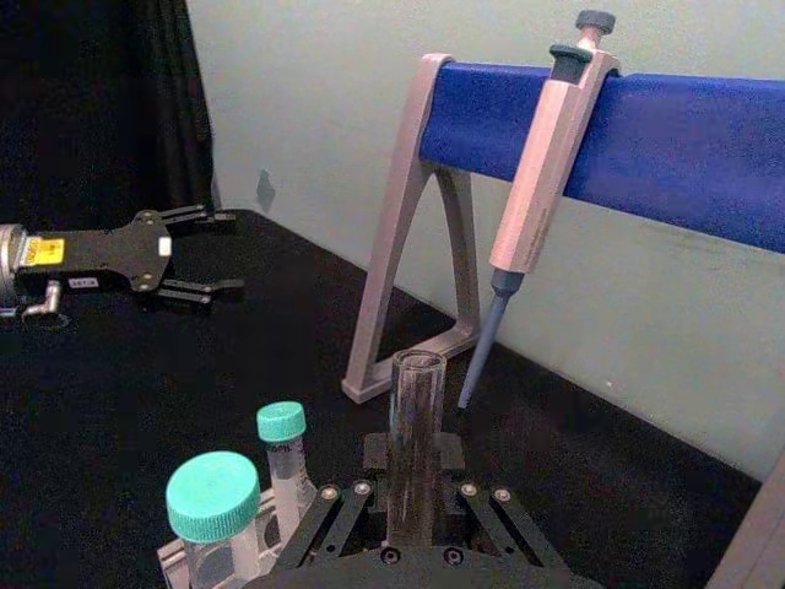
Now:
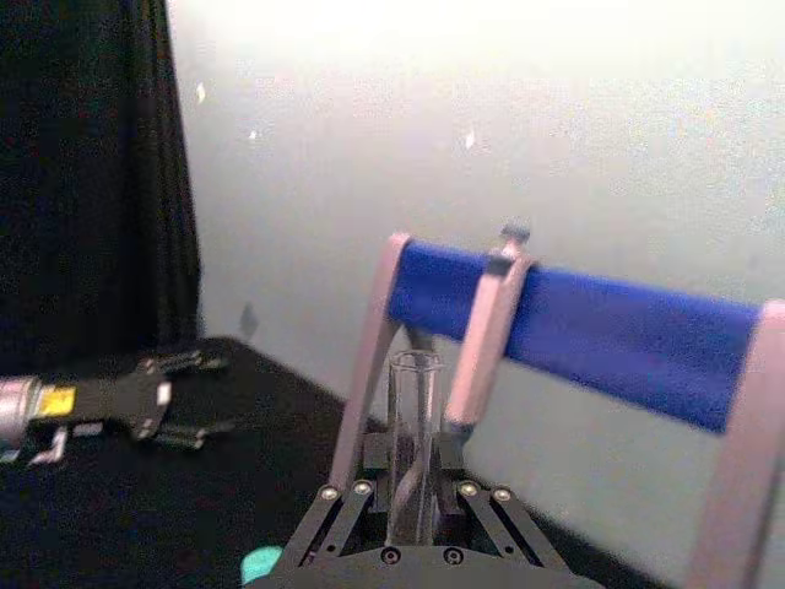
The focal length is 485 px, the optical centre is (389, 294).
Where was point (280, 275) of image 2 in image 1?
[296, 136]
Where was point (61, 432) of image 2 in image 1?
[54, 284]
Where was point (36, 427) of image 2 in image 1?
[24, 278]
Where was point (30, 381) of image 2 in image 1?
[12, 227]
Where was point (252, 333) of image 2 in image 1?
[268, 204]
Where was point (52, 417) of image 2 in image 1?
[41, 268]
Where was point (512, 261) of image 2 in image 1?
[588, 58]
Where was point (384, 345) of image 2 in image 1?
[414, 192]
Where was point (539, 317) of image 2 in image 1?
[616, 138]
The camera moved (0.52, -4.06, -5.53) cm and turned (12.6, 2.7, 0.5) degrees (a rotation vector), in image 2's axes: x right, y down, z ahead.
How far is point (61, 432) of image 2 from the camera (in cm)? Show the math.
Same point in image 1: (54, 284)
Lens distortion: small
Corrected for the turn = (54, 284) rotated by (-12.6, -2.7, -0.5) degrees = (12, 397)
Shift in x = 12 - 61 = -49 px
Pixels from centre = 12 - 389 = -377 px
Depth = (focal length * move right - pixels from centre * move ahead) / shift = (485 * 0.52 - (-377) * (-5.53)) / (-49) = (252.2 - 2084.81) / (-49) = -1832.61 / (-49) = 37.4 cm
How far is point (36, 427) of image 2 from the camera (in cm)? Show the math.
Same point in image 1: (24, 278)
Lens distortion: small
Corrected for the turn = (24, 278) rotated by (-12.6, -2.7, -0.5) degrees = (-20, 391)
Shift in x = -20 - 36 = -56 px
Pixels from centre = -20 - 389 = -409 px
Depth = (focal length * move right - pixels from centre * move ahead) / shift = (485 * 0.52 - (-409) * (-5.53)) / (-56) = (252.2 - 2261.77) / (-56) = -2009.57 / (-56) = 35.9 cm
